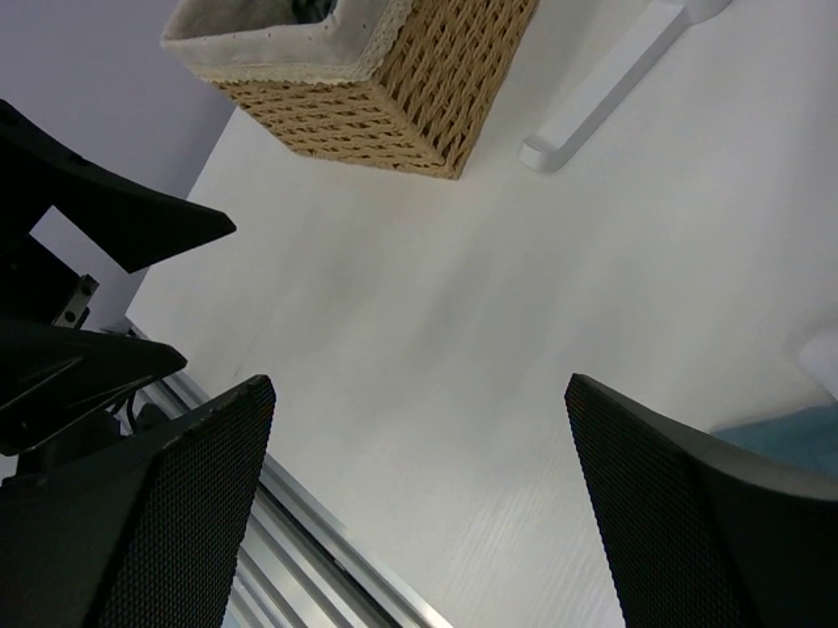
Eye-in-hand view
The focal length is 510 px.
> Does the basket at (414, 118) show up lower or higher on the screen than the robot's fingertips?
higher
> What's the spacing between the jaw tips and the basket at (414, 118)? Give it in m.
0.313 metres
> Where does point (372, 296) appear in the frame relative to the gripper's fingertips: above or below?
above
